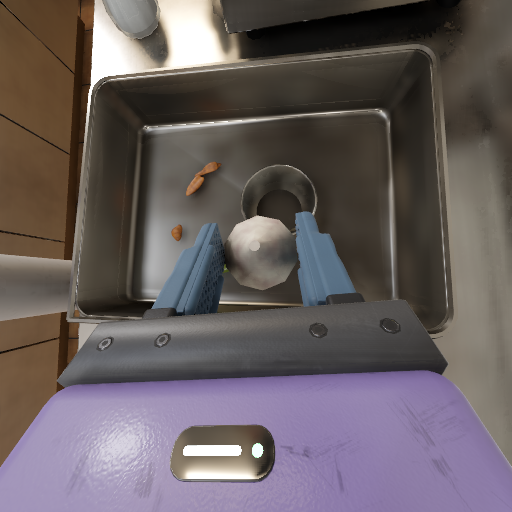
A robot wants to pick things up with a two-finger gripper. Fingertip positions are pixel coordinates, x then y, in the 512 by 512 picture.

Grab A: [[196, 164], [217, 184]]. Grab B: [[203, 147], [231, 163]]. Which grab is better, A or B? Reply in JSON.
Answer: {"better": "A", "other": "misses"}

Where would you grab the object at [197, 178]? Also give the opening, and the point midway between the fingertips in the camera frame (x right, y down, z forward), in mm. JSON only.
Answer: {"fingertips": [[193, 169], [213, 188]], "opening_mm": 38, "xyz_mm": [-68, -99, 292]}

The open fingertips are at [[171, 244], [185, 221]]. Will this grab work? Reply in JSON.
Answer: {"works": false, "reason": "slips"}

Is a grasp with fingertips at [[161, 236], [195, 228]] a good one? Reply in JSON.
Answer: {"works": true}

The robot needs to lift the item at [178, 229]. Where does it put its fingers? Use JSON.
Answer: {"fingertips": [[165, 234], [191, 231]]}

